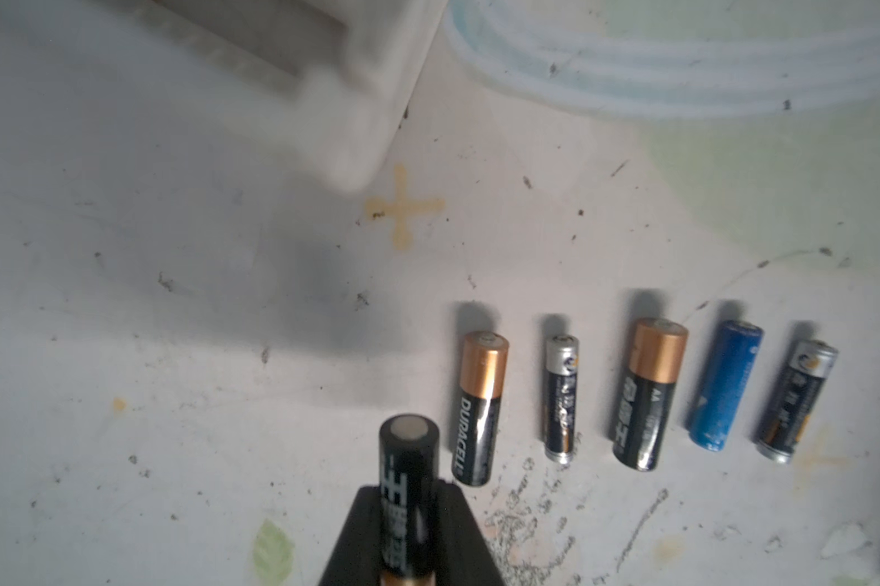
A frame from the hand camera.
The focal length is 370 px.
**the adjacent Duracell located at (x=484, y=359) how wide
In centimetres, please. Just the number.**
1.3

**How far does the dark blue battery located at (x=736, y=348) extend at its longest (centimetres)? Just the number.**
4.4

**real length of the adjacent Duracell located at (x=484, y=359) (centimetres)? Just the number.**
5.0

**please estimate depth for the dark blue battery located at (x=736, y=348)
In centimetres, please. Just the number.**
12.2

